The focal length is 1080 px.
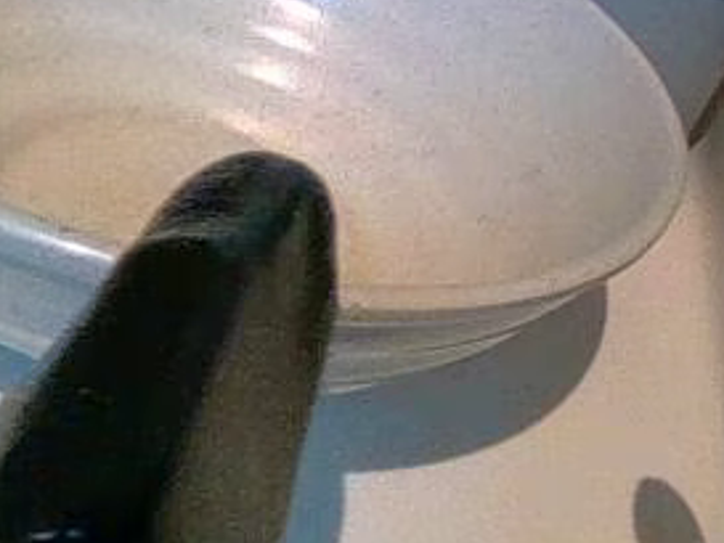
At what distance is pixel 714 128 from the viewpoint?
1.020 feet

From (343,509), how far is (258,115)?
92 mm

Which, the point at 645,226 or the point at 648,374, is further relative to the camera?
the point at 648,374

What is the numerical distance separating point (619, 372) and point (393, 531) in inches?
2.86

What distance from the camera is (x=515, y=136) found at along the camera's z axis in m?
0.220

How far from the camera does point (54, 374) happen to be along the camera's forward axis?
0.072 metres

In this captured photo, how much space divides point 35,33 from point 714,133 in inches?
7.49

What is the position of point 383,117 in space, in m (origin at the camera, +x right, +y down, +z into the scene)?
(0.004, -0.033, 0.233)

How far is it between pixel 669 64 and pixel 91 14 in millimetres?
133

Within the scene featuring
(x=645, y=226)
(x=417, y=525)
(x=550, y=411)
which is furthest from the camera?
(x=550, y=411)

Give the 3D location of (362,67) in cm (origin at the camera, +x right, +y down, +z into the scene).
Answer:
(0.0, -4.5, 23.8)

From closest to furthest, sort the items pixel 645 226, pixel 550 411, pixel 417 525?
1. pixel 645 226
2. pixel 417 525
3. pixel 550 411

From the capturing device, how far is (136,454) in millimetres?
66

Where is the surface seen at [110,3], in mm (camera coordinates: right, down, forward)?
(-53, -57, 235)

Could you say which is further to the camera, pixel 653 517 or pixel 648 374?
pixel 648 374

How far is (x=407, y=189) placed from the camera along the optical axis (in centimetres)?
22.6

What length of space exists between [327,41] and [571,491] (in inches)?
4.35

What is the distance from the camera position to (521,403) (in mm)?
219

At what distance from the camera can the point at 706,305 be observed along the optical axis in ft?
0.858

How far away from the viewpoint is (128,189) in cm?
21.8

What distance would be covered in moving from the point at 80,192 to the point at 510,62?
8.9cm

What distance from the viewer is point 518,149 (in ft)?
0.716
